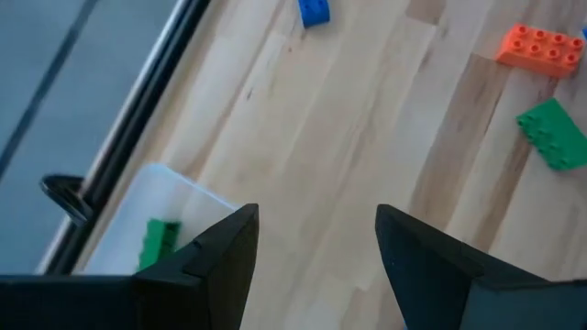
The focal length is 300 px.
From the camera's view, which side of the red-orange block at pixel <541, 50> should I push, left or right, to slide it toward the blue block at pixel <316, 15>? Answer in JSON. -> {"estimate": "right"}
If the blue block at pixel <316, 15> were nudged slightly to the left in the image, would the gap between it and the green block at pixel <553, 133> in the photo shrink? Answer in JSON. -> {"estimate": "no"}
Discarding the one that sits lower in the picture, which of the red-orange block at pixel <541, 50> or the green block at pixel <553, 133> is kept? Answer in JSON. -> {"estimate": "the red-orange block"}
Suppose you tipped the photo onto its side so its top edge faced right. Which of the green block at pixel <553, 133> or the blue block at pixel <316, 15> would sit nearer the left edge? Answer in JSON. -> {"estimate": "the green block"}
